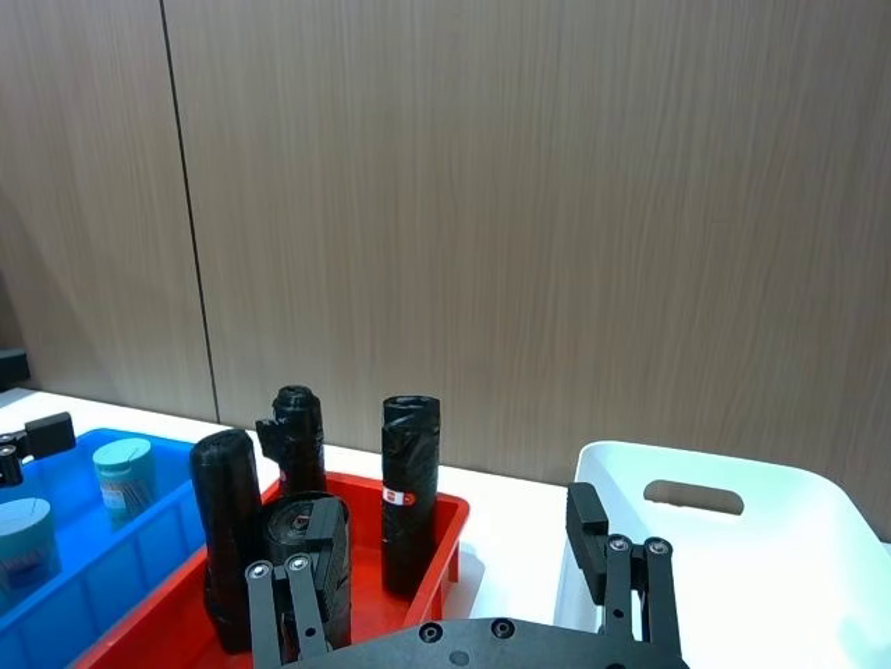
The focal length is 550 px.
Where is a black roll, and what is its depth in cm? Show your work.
Pixel: (409, 432)
Edges: (410, 396), (410, 595)
Size in the image = 595 - 396 = 199 px
Actual size ≈ 16.3 cm
Distance from the camera = focal length * actual size / size in the image = 550 * 16.3 / 199 = 45.1 cm
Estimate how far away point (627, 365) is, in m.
0.554
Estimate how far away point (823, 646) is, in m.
0.396
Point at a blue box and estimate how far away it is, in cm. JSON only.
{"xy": [113, 567], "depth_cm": 41.2}
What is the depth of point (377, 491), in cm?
48.0
